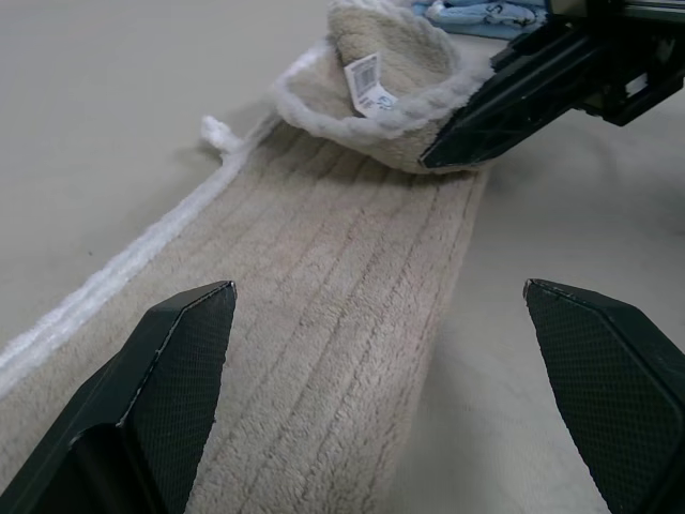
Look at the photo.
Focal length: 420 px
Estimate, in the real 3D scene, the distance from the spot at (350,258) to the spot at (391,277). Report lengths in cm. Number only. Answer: 1.6
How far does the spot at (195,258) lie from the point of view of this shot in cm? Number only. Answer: 15.0
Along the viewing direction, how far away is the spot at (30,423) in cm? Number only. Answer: 10.9
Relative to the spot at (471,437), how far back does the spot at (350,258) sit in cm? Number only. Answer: 3.2
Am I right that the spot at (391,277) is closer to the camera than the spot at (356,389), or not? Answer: no
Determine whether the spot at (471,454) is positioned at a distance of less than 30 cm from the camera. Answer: yes
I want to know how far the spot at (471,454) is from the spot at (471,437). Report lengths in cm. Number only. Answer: 0.5
